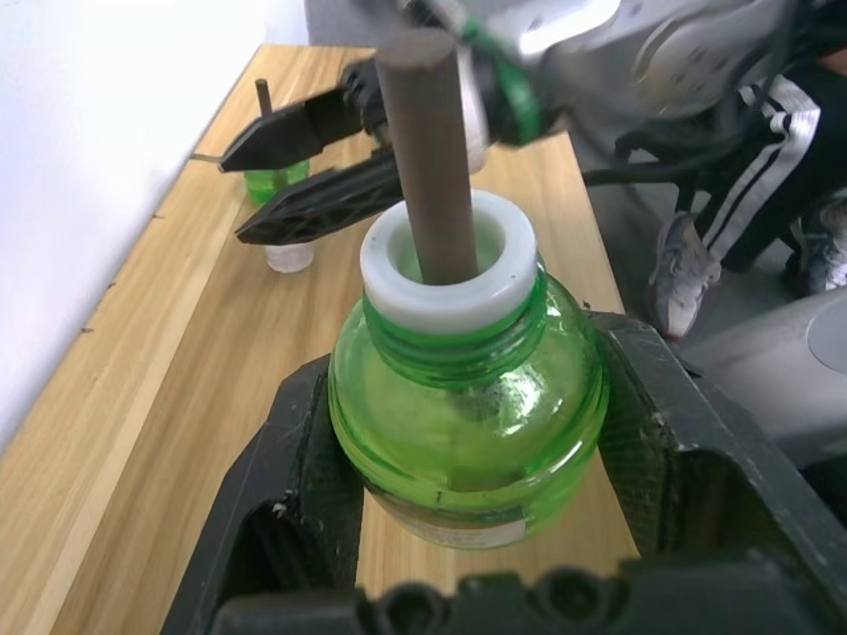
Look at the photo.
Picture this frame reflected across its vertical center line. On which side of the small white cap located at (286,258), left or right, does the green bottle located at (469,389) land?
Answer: left
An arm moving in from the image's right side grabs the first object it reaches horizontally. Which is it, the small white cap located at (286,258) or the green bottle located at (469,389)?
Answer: the green bottle
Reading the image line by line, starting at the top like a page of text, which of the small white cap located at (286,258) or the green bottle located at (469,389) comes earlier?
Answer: the small white cap
